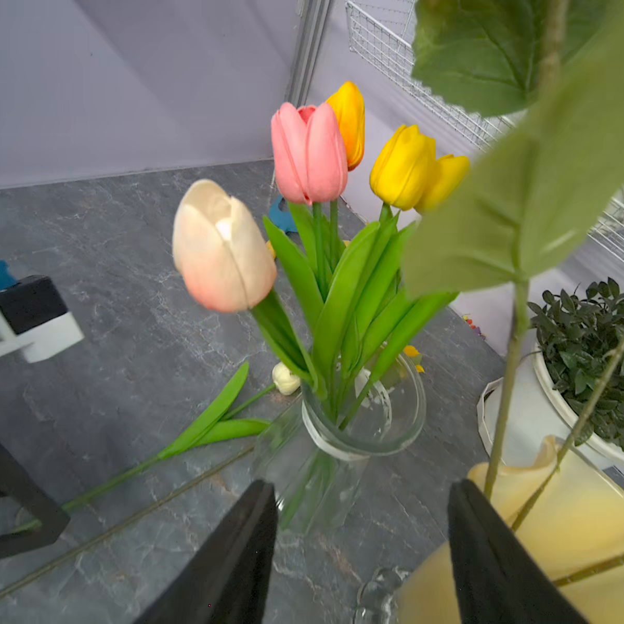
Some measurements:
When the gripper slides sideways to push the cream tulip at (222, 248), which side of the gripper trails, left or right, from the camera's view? right
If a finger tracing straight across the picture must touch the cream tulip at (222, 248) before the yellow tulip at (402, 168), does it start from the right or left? left
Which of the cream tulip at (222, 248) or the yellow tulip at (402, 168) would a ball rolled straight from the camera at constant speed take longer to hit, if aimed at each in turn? the yellow tulip
